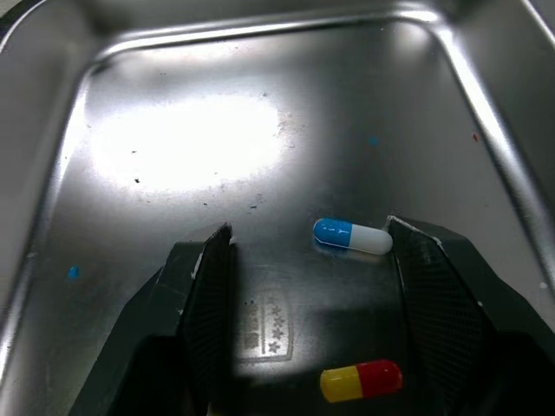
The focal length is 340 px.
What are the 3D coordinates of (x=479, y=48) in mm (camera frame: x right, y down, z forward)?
(74, -59, 122)

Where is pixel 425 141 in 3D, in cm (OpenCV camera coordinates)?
(5.1, -2.3, 11.6)

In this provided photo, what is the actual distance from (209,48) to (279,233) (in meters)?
0.095

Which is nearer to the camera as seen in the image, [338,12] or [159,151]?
[159,151]

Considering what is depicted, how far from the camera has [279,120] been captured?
125 millimetres

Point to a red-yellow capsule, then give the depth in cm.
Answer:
(360, 380), 8.1 cm

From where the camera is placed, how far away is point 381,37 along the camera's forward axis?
144mm

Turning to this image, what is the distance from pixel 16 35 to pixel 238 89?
8.8 centimetres

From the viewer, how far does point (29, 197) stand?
11.1 cm

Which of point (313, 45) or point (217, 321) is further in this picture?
point (313, 45)

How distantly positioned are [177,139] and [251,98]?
0.033 m

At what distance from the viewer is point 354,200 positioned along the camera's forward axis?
0.350 feet

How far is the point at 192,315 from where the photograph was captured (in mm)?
65

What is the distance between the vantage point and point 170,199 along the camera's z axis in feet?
0.368

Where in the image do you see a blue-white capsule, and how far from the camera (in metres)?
[351, 236], 0.099 metres

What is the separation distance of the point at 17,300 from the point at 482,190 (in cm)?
14.5

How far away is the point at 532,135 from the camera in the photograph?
0.101m

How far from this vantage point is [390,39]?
0.143 m

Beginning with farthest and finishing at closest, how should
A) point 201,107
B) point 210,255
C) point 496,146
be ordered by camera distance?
point 201,107 > point 496,146 > point 210,255
